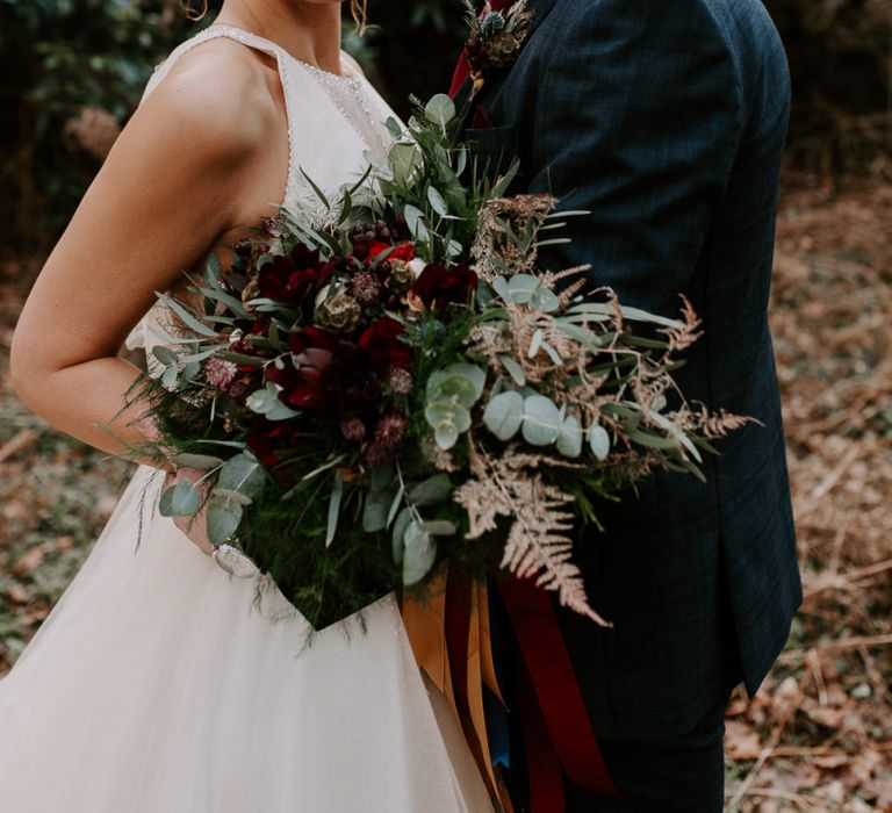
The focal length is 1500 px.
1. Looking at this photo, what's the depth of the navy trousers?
Close to 1.40m.
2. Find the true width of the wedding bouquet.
Looks like 0.47m.
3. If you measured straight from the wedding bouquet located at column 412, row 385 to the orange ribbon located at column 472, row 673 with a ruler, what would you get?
Around 0.31m, point to point.
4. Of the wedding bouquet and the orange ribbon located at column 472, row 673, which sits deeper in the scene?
Probably the orange ribbon.
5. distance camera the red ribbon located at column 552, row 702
1.34m or so.
